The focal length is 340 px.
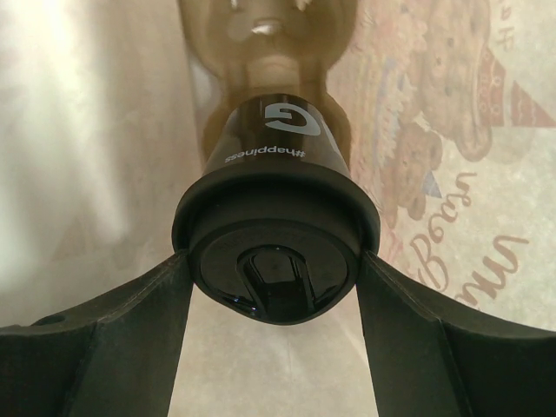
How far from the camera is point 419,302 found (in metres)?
0.088

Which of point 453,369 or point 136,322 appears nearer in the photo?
point 453,369

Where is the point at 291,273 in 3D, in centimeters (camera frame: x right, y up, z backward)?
(0.5, -2.4, -13.5)

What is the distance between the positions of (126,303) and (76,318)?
0.042 feet

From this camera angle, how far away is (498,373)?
0.178 ft

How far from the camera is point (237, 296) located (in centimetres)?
14.5

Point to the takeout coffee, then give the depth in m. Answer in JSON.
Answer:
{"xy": [275, 261], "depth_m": 0.131}

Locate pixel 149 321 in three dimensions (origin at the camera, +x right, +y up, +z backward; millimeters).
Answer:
(-37, -31, -97)

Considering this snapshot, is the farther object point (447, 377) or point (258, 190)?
point (258, 190)

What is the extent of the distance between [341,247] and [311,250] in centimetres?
1.1

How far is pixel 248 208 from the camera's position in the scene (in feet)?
0.394

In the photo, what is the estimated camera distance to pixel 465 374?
6.2 centimetres

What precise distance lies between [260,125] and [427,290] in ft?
0.314

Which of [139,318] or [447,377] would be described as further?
[139,318]

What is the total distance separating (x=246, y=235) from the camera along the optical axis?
0.122 meters

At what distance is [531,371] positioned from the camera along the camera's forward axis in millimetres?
50

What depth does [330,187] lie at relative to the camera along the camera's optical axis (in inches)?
4.97

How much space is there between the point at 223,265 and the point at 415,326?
2.90 inches

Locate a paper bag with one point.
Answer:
(452, 156)
